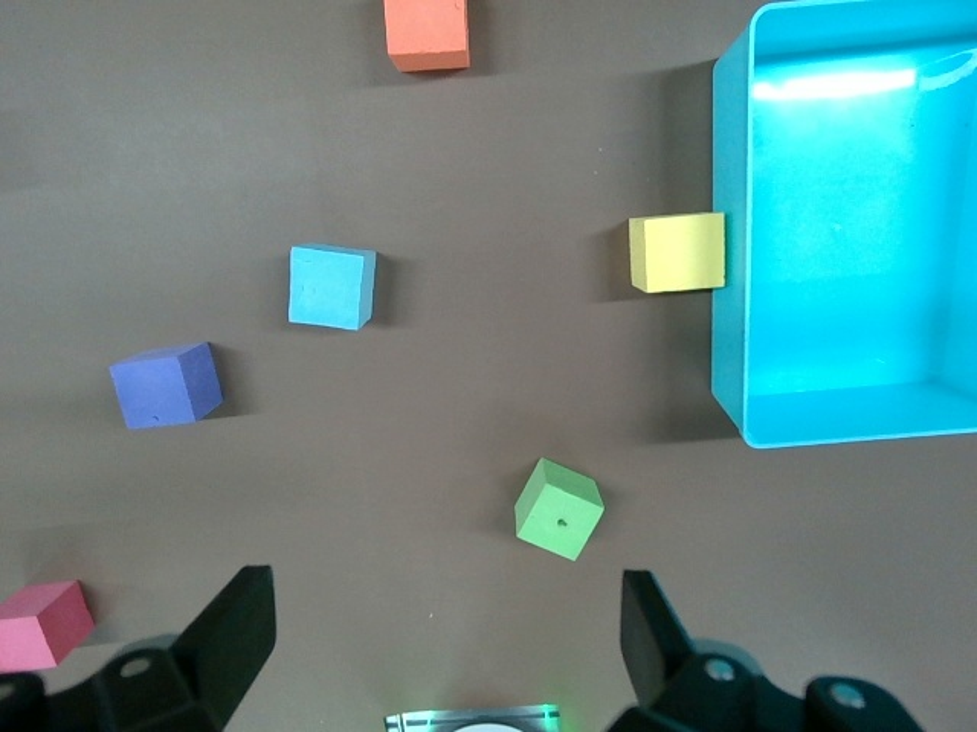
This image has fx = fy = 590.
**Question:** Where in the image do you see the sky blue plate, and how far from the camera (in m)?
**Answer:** I can't find the sky blue plate in this picture.

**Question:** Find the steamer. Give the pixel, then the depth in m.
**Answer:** I can't find the steamer in this picture.

